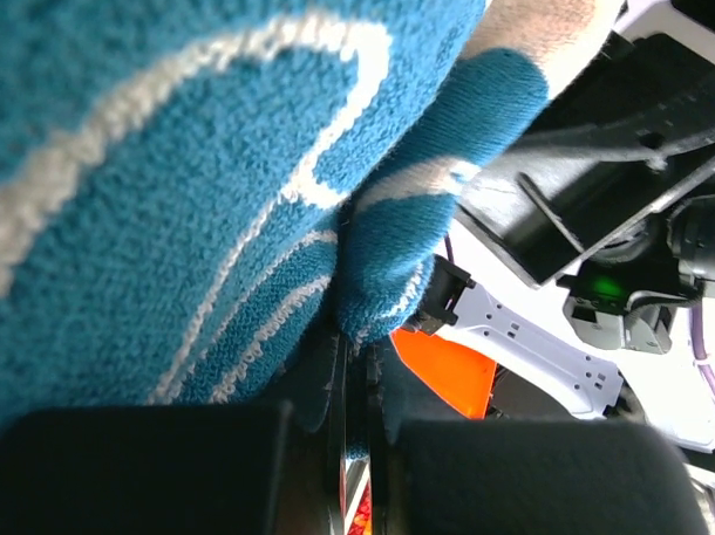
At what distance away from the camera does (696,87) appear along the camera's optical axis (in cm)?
15.4

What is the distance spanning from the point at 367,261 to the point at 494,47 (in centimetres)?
5.7

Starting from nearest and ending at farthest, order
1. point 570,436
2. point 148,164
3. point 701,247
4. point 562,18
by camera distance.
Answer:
point 570,436 < point 148,164 < point 562,18 < point 701,247

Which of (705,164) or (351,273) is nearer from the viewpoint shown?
(351,273)

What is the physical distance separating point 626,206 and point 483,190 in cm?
5.9

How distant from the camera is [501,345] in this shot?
1.605 ft

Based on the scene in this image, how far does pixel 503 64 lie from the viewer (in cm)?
9.7

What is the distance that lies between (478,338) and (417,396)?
0.433 metres

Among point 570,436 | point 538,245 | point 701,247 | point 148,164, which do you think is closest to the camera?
point 570,436

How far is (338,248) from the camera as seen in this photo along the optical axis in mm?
121

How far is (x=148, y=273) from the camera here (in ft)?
0.201

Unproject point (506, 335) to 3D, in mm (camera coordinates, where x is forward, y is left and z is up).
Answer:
(488, -161, -73)

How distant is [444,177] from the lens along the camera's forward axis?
0.102 m

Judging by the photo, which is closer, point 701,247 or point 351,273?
point 351,273

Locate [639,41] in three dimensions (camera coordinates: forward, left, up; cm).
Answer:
(17.6, -11.1, 8.9)

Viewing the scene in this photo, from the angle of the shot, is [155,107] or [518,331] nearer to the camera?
[155,107]

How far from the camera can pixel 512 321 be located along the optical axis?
1.622ft

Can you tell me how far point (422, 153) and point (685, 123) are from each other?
4.27 inches

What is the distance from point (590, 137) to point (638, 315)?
0.179 m

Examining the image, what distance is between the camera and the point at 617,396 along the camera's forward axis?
0.470m

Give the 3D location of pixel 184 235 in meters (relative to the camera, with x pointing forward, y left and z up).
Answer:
(0.063, 0.024, 0.004)

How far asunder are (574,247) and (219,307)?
0.472 ft

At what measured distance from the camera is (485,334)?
0.494m
